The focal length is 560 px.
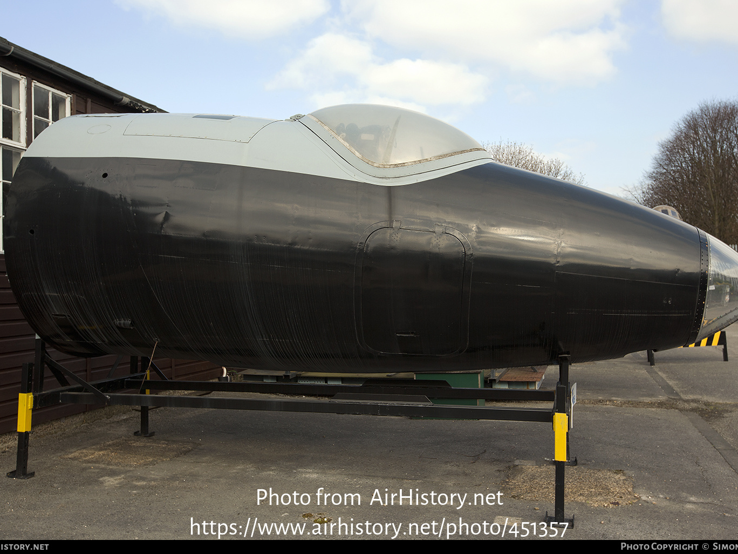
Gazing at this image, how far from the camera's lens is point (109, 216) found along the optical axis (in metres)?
4.40

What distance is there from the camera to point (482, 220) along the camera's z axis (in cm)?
393

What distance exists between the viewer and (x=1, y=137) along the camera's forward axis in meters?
6.56

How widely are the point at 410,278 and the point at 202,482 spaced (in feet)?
8.98

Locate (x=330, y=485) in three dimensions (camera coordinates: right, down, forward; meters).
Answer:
(-0.33, 1.82, 4.88)

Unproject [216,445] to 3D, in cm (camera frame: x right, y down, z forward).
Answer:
(-170, 187, 622)

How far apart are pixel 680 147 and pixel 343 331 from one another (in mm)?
38996

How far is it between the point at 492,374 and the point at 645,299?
4381 millimetres

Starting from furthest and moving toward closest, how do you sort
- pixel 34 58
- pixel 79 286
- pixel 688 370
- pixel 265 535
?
pixel 688 370 > pixel 34 58 > pixel 79 286 > pixel 265 535

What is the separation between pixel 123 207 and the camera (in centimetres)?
438

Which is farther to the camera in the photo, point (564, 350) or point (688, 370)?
point (688, 370)

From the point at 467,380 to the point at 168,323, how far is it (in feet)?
14.0

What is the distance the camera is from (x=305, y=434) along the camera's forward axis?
668cm

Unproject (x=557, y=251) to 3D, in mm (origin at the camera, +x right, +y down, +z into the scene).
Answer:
(1309, -175, 3855)

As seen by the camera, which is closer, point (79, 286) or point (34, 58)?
point (79, 286)

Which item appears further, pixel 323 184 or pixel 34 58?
pixel 34 58

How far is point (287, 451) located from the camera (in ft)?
19.7

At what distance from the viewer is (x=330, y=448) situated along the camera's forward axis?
608cm

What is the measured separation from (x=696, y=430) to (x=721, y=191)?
32453 millimetres

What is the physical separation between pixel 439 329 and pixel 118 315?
8.66 ft

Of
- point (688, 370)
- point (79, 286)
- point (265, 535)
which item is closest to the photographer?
point (265, 535)

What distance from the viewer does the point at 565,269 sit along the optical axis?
3852 mm

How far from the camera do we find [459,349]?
4.04 meters
